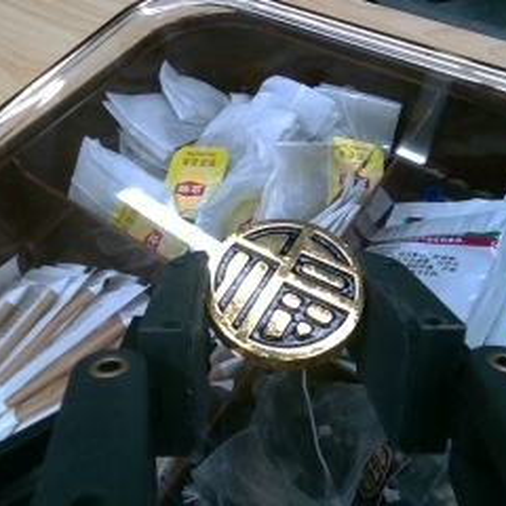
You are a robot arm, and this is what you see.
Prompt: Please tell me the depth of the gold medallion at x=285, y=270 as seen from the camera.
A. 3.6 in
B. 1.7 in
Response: A.

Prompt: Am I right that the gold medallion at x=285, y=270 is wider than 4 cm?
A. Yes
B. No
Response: B.

